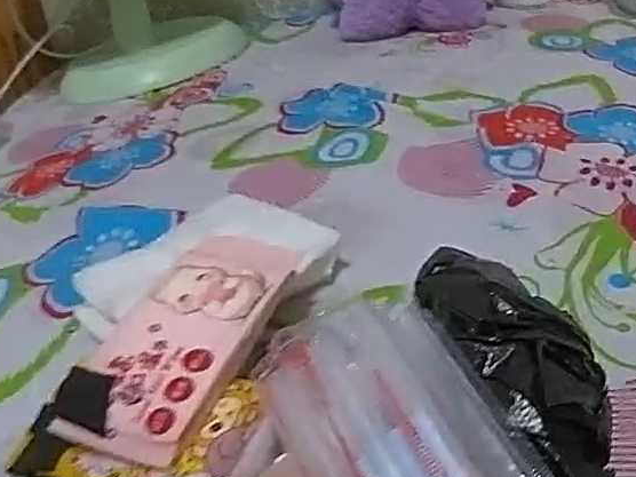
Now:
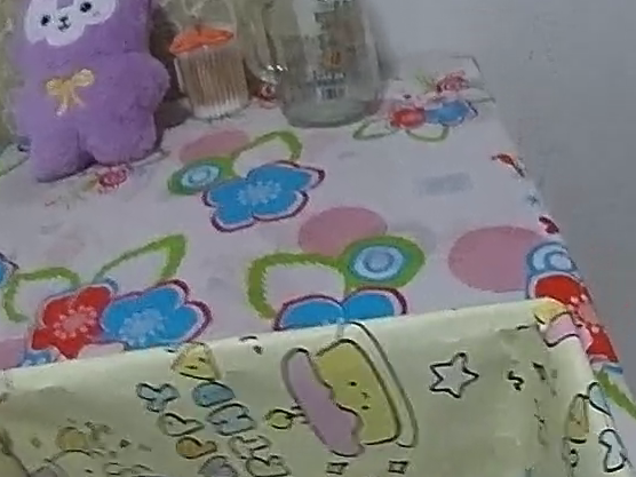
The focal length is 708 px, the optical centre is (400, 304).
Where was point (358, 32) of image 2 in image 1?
out of view
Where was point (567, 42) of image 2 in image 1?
out of view
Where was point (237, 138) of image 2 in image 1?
[574, 20]
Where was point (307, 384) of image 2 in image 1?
out of view
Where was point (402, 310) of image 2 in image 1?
out of view
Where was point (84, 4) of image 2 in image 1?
out of view
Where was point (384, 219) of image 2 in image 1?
out of view
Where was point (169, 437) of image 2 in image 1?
out of view
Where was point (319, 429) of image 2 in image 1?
out of view
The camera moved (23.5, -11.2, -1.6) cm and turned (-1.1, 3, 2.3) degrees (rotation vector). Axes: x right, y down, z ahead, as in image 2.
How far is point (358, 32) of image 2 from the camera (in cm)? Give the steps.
Same point in image 1: out of view, so can't triangulate
Estimated depth ≈ 51.0 cm
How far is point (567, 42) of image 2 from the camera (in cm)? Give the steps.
Same point in image 1: out of view, so can't triangulate
Estimated depth ≈ 65.7 cm
